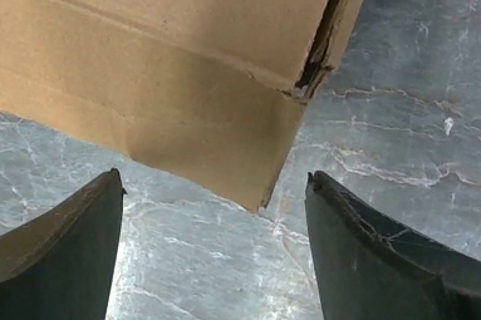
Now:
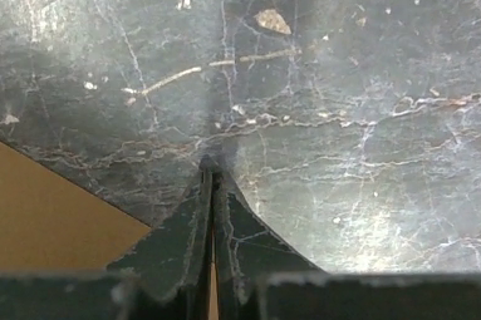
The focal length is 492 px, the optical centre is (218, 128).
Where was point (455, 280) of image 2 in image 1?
on the gripper
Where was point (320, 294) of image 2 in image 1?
on the gripper
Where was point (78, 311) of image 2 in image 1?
on the gripper
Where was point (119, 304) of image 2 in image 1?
on the gripper
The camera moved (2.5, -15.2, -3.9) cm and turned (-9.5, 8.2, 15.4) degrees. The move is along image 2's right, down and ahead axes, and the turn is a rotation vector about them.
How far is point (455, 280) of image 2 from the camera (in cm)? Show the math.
Same point in image 1: it moves with the camera, so can't triangulate
Depth ≈ 3.4 cm
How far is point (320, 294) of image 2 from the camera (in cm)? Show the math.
Same point in image 1: it moves with the camera, so can't triangulate
Depth ≈ 3.3 cm
